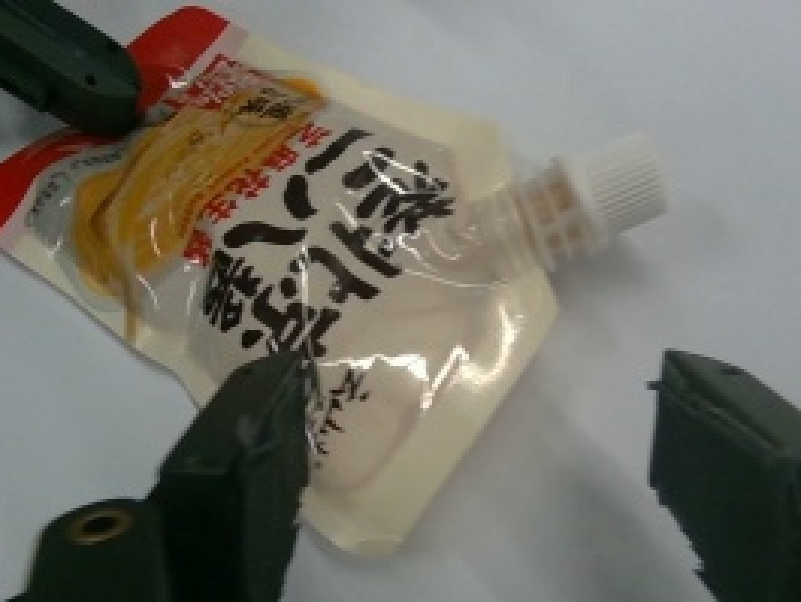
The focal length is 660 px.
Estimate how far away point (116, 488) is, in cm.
14.6
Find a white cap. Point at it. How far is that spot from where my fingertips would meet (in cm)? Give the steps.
Where the fingertips would meet: at (476, 400), depth ≈ 11.2 cm
White cap: at (615, 173), depth ≈ 13.5 cm
Ahead = object depth - fingertip depth = 13.5 - 11.2 = 2.3 cm
Right of the fingertips ≈ 3.0 cm
Down from the fingertips ≈ -4.5 cm
Distance = sqrt(ahead^2 + right^2 + down^2) = sqrt(2.3^2 + 3.0^2 + (-4.5)^2) = 5.9 cm
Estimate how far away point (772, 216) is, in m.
0.148
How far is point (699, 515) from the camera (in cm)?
8.4
